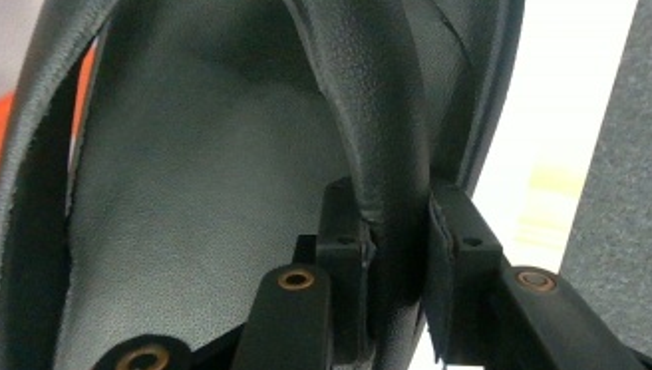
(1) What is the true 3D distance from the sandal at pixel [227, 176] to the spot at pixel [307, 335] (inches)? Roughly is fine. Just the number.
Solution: 3
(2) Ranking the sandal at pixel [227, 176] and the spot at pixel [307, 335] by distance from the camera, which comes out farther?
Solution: sandal at pixel [227, 176]
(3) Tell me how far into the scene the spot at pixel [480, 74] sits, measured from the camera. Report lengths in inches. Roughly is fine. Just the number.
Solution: 4
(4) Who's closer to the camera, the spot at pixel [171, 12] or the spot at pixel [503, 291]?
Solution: spot at pixel [503, 291]
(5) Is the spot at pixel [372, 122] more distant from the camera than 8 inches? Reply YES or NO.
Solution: NO
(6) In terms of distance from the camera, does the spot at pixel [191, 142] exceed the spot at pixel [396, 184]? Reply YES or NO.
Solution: YES
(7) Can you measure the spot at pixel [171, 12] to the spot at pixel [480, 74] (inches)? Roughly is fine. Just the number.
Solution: 3
